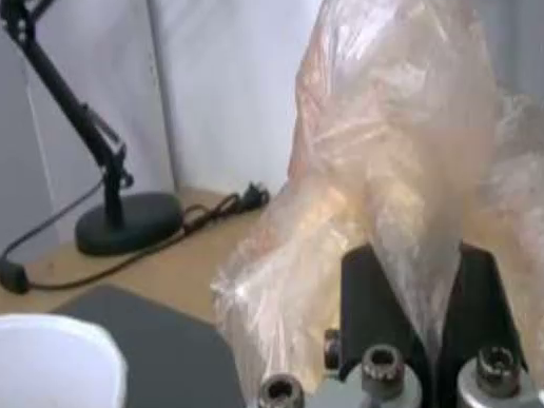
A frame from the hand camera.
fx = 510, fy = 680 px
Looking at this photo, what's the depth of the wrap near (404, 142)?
120 millimetres
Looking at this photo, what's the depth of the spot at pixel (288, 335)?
120 millimetres
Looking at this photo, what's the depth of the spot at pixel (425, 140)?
120 millimetres
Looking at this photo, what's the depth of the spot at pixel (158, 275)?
655 millimetres
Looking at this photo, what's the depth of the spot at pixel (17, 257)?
1130 millimetres
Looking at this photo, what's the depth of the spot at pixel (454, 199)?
120 millimetres
